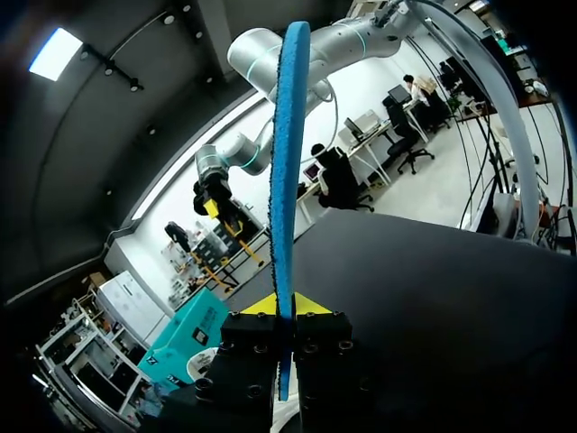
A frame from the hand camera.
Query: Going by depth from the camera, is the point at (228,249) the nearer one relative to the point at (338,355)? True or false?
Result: False
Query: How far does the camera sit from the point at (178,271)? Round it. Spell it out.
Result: Three hundred twenty-four centimetres
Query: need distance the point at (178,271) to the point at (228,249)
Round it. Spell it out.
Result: One hundred thirty-four centimetres
